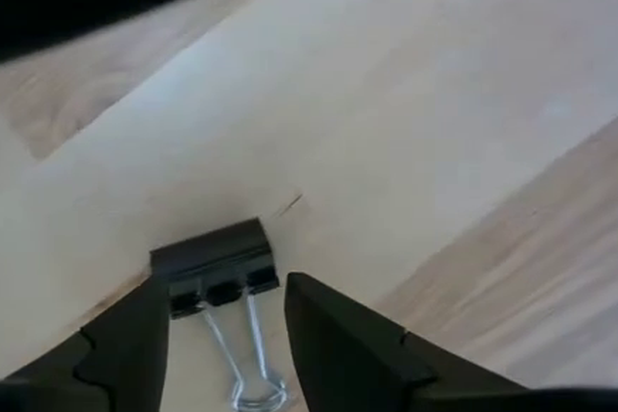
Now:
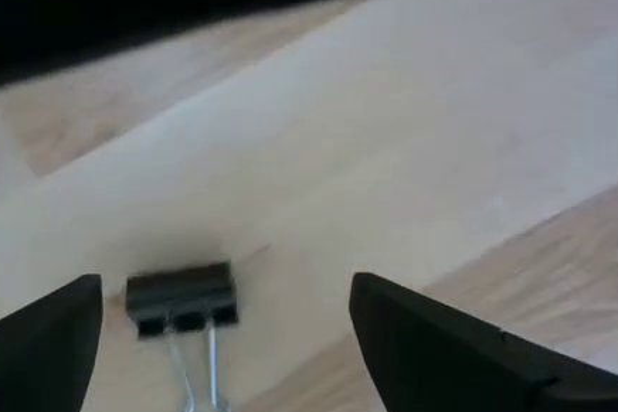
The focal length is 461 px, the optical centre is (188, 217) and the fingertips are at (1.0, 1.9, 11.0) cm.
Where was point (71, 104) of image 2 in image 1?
[61, 76]
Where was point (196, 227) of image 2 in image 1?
[217, 188]
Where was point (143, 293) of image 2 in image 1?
[170, 267]
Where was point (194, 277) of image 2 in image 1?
[222, 243]
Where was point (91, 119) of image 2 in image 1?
[86, 89]
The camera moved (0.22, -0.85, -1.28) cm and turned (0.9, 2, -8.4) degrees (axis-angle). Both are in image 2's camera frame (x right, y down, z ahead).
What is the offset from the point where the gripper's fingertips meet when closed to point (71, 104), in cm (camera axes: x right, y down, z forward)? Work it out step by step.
Match in image 1: (61, 76)
Lens distortion: small
Corrected for the turn = (61, 76) rotated by (-0.9, -2, 8.4) degrees = (66, 64)
Disparity in y = 64 - 104 = -40 px
Pixels from centre = 64 - 217 = -153 px
Depth = (focal length · move down - pixels from centre · move ahead) / disparity = (461 · (-0.85) - (-153) · (-1.28)) / (-40) = (-391.85 - 195.84) / (-40) = -587.69 / (-40) = 14.7 cm
Right of the camera = (x - centre x) · depth / focal length = (71 - 188) · 14.7 / 461 = -3.7 cm
Down from the camera = (y - centre y) · depth / focal length = (104 - 217) · 14.7 / 461 = -3.6 cm
Offset = (right, down, depth) - fingertips = (-3.7, -3.6, 14.7) - (1.0, 1.9, 11.0) = (-4.7, -5.5, 3.7) cm
Between the fingers? no
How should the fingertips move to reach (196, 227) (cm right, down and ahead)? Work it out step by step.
Match in image 1: (217, 188)
Lens distortion: small
Corrected for the turn = (217, 188) rotated by (-0.9, -2, 8.4) degrees = (204, 199)
Disparity in y = 199 - 227 = -28 px
Pixels from centre = 199 - 217 = -18 px
Depth = (focal length · move down - pixels from centre · move ahead) / disparity = (461 · (-0.85) - (-18) · (-1.28)) / (-28) = (-391.85 - 23.04) / (-28) = -414.89 / (-28) = 14.8 cm
Right of the camera = (x - centre x) · depth / focal length = (196 - 188) · 14.8 / 461 = 0.3 cm
Down from the camera = (y - centre y) · depth / focal length = (227 - 217) · 14.8 / 461 = 0.3 cm
Offset = (right, down, depth) - fingertips = (0.3, 0.3, 14.8) - (1.0, 1.9, 11.0) = (-0.7, -1.6, 3.8) cm
Between the fingers? no
